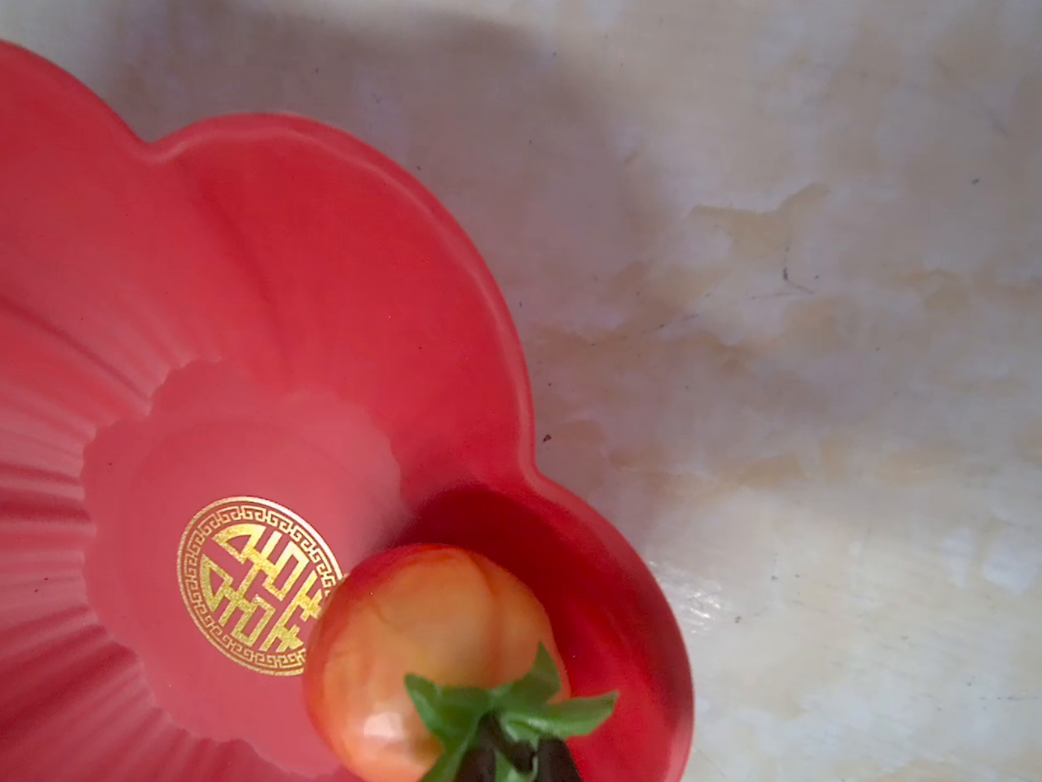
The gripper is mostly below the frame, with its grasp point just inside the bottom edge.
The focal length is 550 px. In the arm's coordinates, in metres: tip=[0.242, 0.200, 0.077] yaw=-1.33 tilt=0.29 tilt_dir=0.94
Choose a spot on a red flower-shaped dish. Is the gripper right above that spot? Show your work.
Red flower-shaped dish: at (126, 376)
Spot straight below the gripper: (548, 654)
Error right in the image ≈ -0.130 m
Error up in the image ≈ 0.055 m
Image right, in the arm's axes = (cos(yaw), sin(yaw)) = (cos(-1.33), sin(-1.33)) = (0.238, -0.971)
Image up, in the arm's axes = (-sin(yaw), cos(yaw)) = (0.971, 0.238)
Move = error right * image right + error up * image up = -0.130 * (0.238, -0.971) + 0.055 * (0.971, 0.238) = (0.022, 0.139) m
Target = tip + move = (0.242, 0.200) + (0.022, 0.139) = (0.264, 0.339) m
Length of the move = sqrt(0.022^2 + 0.139^2) = 0.141 m
Lined up (within 0.02 m)? 0.141 >= 0.02, so no
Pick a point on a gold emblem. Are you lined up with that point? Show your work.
Gold emblem: at (258, 565)
Spot straight below the gripper: (548, 654)
Error right in the image ≈ -0.098 m
Error up in the image ≈ -0.002 m
Image right, in the arm's axes = (cos(yaw), sin(yaw)) = (cos(-1.33), sin(-1.33)) = (0.238, -0.971)
Image up, in the arm's axes = (-sin(yaw), cos(yaw)) = (0.971, 0.238)
Move = error right * image right + error up * image up = -0.098 * (0.238, -0.971) + (-0.002) * (0.971, 0.238) = (-0.025, 0.095) m
Target = tip + move = (0.242, 0.200) + (-0.025, 0.095) = (0.217, 0.295) m
Length of the move = sqrt((-0.025)^2 + 0.095^2) = 0.098 m
Lined up (within 0.02 m)? 0.098 >= 0.02, so no
